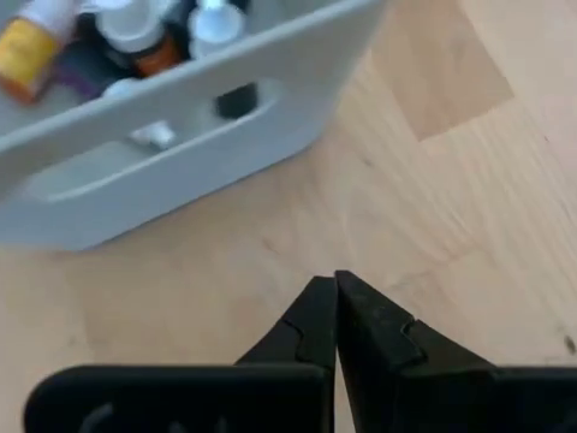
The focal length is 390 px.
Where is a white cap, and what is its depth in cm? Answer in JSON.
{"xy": [130, 24], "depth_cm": 13.1}
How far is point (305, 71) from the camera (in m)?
0.09
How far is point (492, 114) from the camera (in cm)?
16.0
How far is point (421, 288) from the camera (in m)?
0.14
